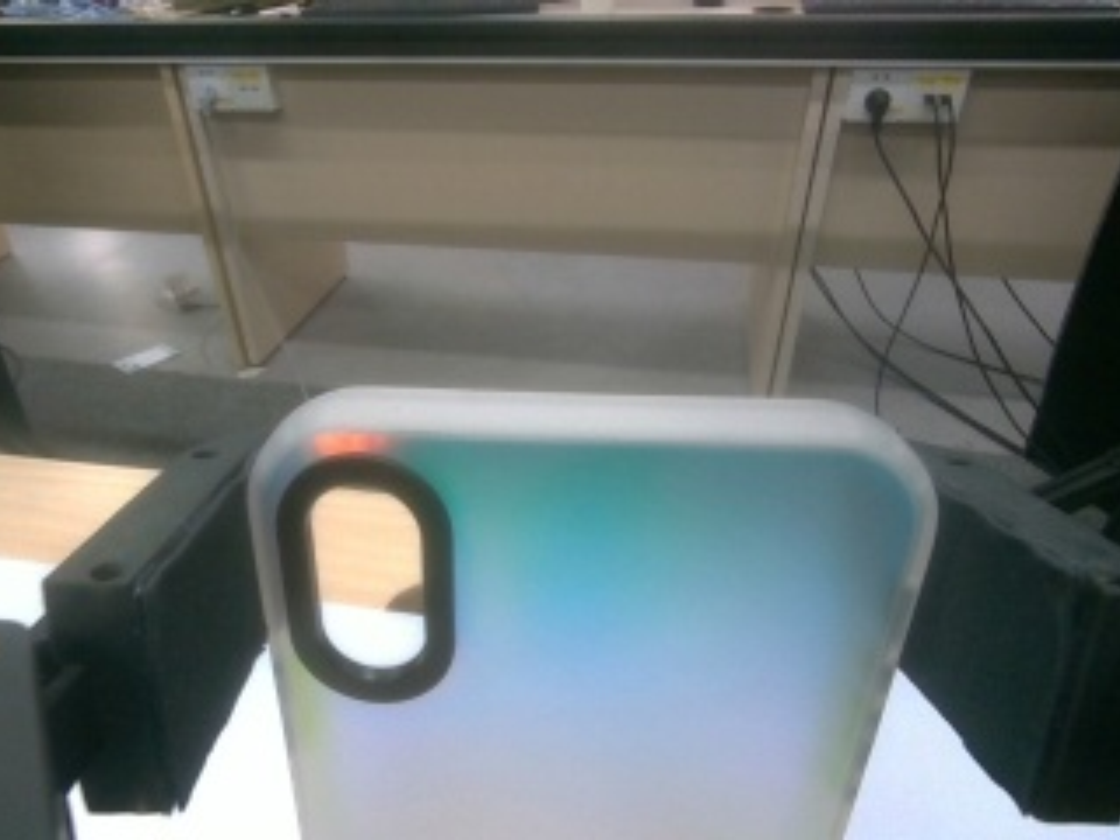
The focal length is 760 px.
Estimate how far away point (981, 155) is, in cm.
125.6
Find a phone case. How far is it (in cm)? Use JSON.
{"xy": [673, 540], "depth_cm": 7.9}
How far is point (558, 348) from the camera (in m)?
1.892
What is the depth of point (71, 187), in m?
1.630
